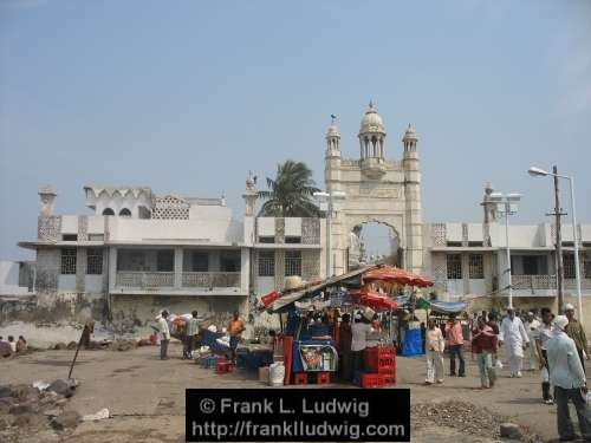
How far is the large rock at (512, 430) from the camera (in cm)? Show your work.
Opposite edges: (499, 431), (521, 431)
Physical span ~ 28.4 cm
Apparent span = 521 - 499 = 22 px
Focal length ~ 570 px
Distance = focal length * physical span / apparent span = 570 * 28.4 / 22 = 735.8 cm
